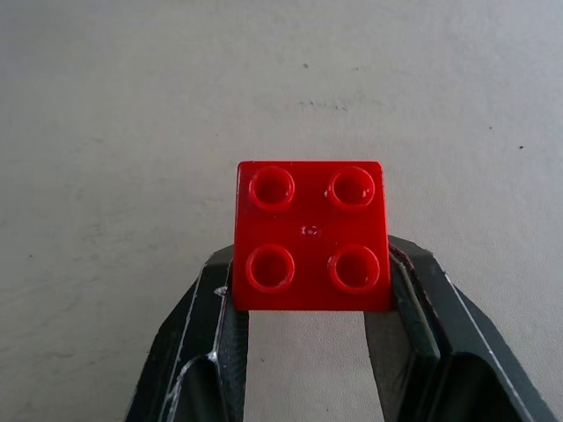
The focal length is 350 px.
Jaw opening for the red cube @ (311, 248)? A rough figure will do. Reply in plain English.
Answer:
Somewhere near 0.03 meters.
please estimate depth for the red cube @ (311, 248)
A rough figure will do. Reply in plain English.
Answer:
Around 0.07 meters.
